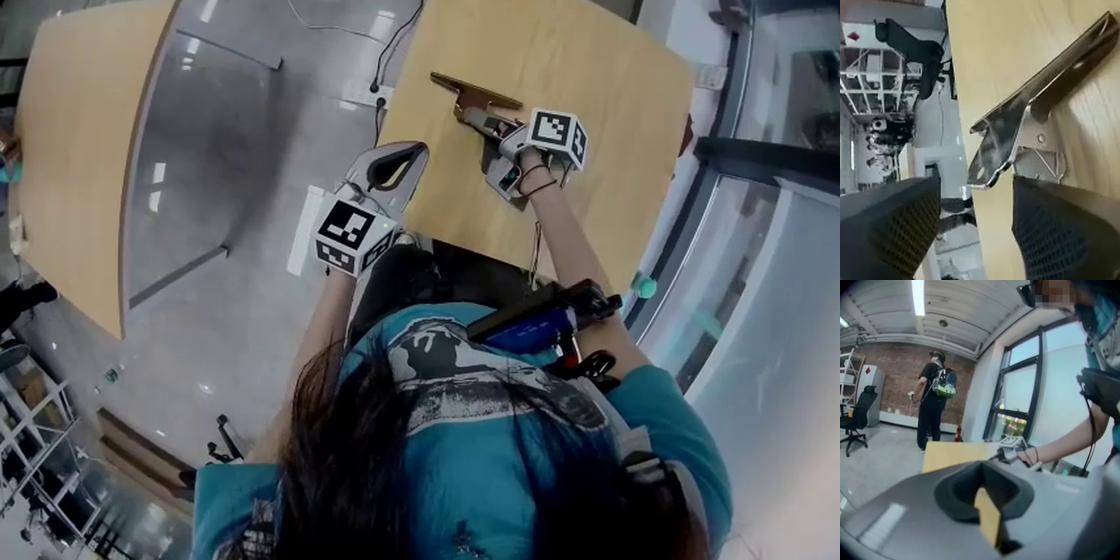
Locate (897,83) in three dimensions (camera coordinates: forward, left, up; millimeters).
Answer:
(4089, 1938, 1234)

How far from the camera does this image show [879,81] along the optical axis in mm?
3630

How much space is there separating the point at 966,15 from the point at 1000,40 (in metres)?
0.125

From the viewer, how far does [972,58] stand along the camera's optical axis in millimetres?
250

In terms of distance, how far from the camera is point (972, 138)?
0.282 meters

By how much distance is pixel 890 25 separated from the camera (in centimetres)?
166.3

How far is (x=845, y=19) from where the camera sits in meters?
1.904

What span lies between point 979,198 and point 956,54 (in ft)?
0.768

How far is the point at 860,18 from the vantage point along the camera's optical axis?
1999 millimetres

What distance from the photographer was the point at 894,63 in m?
3.824

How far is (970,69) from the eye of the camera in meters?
0.261

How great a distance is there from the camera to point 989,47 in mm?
206

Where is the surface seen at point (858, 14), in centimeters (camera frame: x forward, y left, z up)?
(198.7, 174.0, 165.1)

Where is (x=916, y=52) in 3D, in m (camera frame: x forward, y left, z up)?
(1.814, 0.688, 0.906)

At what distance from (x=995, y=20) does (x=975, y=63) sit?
0.229 ft
